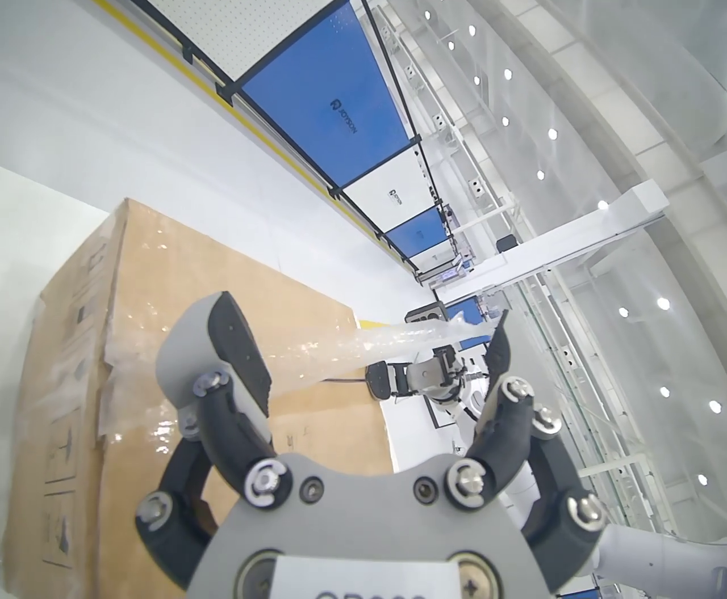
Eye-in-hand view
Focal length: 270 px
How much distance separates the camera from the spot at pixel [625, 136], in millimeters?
3763 millimeters.
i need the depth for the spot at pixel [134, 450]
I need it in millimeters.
122 millimeters.
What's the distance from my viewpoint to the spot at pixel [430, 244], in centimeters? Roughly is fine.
482 centimeters.
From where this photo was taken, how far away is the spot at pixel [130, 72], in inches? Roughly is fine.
46 inches.
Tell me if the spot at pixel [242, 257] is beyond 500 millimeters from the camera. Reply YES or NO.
NO.
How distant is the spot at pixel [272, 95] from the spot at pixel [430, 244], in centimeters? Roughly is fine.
344 centimeters.
